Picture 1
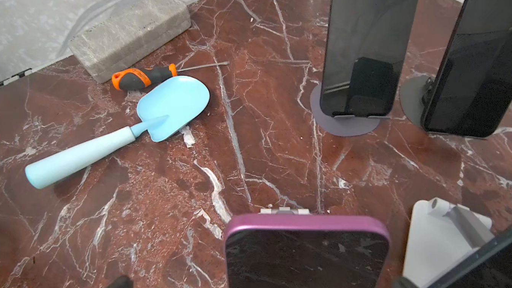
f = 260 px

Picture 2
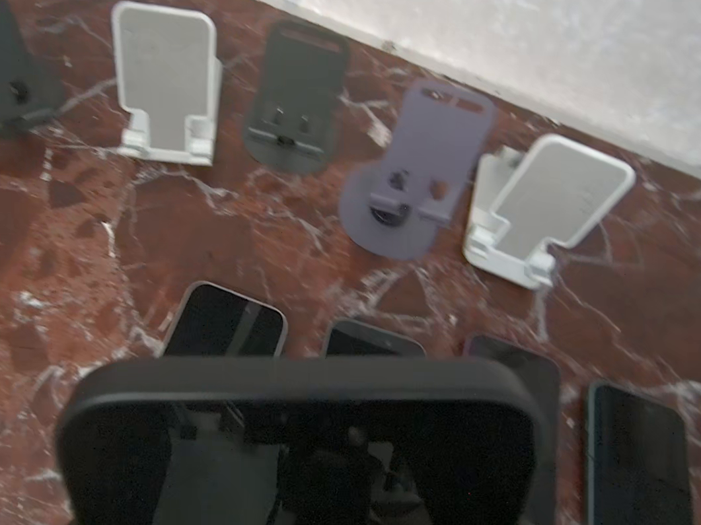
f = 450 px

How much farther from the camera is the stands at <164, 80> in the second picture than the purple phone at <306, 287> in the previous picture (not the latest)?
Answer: 7.7 inches.
